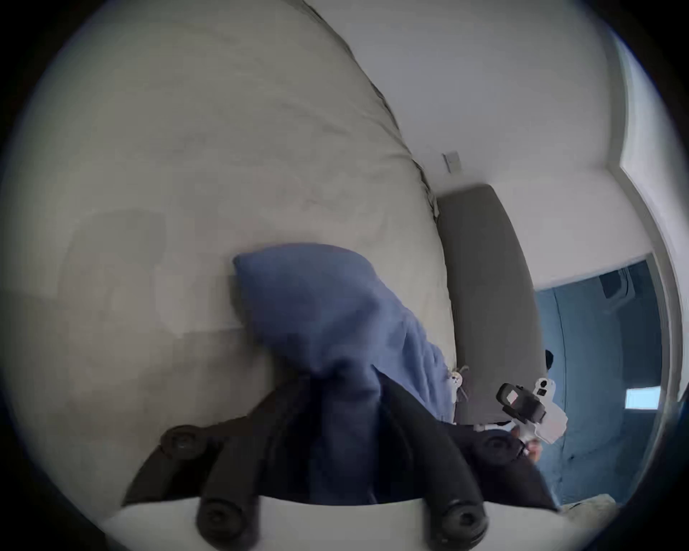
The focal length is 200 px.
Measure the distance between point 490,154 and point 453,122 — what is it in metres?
0.340

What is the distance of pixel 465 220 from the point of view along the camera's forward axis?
1.142 meters

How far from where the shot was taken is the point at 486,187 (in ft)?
3.657

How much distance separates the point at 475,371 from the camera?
815 mm

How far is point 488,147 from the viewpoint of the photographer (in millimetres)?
847

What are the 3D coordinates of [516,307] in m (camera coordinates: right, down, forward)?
(0.893, 0.164, 0.804)

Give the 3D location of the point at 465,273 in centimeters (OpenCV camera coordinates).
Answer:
(69.4, -1.8, 104.2)

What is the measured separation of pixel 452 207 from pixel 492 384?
111.8cm

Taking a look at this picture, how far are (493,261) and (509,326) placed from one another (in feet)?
1.246

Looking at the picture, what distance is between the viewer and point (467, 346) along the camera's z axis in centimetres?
88.8

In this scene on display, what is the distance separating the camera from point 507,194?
1092 mm

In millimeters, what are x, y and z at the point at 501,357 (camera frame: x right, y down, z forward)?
(781, 403, 768)

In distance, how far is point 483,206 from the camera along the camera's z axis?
1.093 metres

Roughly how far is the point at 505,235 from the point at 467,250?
271 millimetres

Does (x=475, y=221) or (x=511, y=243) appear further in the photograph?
(x=475, y=221)

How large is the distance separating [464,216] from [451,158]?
1.275 feet

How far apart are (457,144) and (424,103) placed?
313mm

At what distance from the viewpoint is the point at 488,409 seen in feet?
2.275

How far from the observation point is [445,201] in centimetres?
126.3
